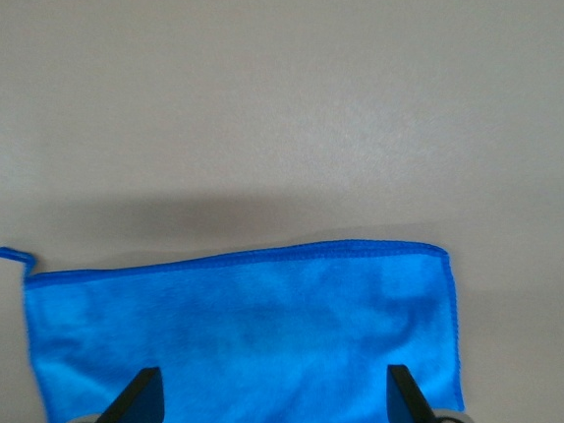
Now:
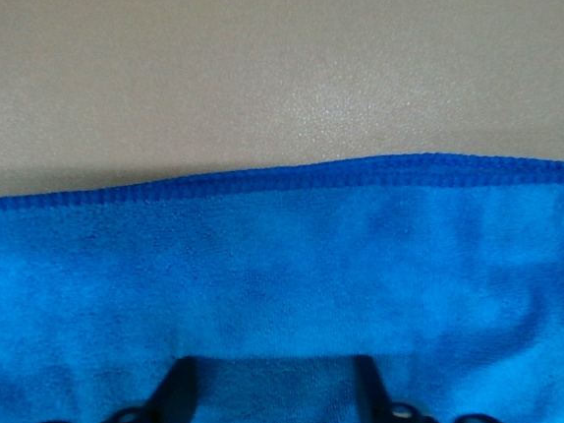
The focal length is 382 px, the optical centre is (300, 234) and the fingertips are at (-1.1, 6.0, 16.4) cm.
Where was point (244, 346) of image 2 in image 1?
[255, 345]
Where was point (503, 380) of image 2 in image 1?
[396, 361]
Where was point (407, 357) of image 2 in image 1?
[345, 350]
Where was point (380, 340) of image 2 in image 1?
[330, 341]
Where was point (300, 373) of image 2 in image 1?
[285, 360]
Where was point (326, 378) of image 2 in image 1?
[300, 363]
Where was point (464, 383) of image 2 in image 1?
[375, 363]
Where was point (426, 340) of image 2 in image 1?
[355, 340]
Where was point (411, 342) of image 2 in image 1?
[347, 342]
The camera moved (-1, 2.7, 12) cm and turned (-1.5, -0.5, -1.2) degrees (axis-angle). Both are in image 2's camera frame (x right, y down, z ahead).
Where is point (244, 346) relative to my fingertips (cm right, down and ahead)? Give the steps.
In image 1: (255, 345)
Lens distortion: small, but the point shifts too little to triangulate reliably
Estimated depth ≈ 14.4 cm
Right of the camera = (x - centre x) · depth / focal length = (244 - 300) · 14.4 / 382 = -2.1 cm
Down from the camera = (y - centre y) · depth / focal length = (346 - 234) · 14.4 / 382 = 4.2 cm
Offset = (right, down, depth) - fingertips = (-2.1, 4.2, 14.4) - (-1.1, 6.0, 16.4) = (-1.0, -1.8, -2.0) cm
Between the fingers? no
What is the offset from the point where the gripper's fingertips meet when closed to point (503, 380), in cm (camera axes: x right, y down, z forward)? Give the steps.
In image 1: (396, 361)
Lens distortion: small
Corrected for the turn = (396, 361) rotated by (1.5, 0.5, 1.2) degrees = (396, 352)
Shift in x = 396 - 503 = -107 px
Pixels from centre = 396 - 300 = 96 px
Depth = (focal length · move right - pixels from centre · move ahead) / shift = (382 · (-1) - 96 · 12) / (-107) = (-382 - 1152) / (-107) = -1534 / (-107) = 14.3 cm
Right of the camera = (x - centre x) · depth / focal length = (503 - 300) · 14.3 / 382 = 7.6 cm
Down from the camera = (y - centre y) · depth / focal length = (380 - 234) · 14.3 / 382 = 5.5 cm
Offset = (right, down, depth) - fingertips = (7.6, 5.5, 14.3) - (-1.1, 6.0, 16.4) = (8.7, -0.5, -2.1) cm
Between the fingers? no
